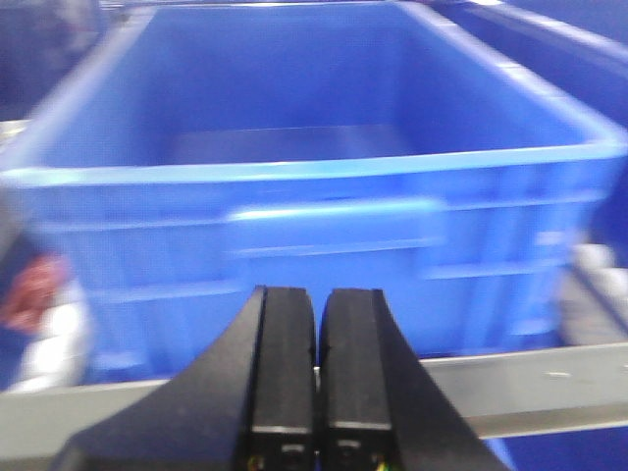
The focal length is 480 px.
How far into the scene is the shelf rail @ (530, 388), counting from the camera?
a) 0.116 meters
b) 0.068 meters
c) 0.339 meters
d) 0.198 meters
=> c
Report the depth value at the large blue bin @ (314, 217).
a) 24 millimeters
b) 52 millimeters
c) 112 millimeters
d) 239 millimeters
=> d
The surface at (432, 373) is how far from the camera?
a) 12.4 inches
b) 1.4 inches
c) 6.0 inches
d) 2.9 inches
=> a
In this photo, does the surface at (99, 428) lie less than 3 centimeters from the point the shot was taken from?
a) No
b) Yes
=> a
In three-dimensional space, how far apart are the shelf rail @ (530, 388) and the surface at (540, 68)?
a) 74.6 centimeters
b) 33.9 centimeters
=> b
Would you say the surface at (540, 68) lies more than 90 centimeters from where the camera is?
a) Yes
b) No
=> b
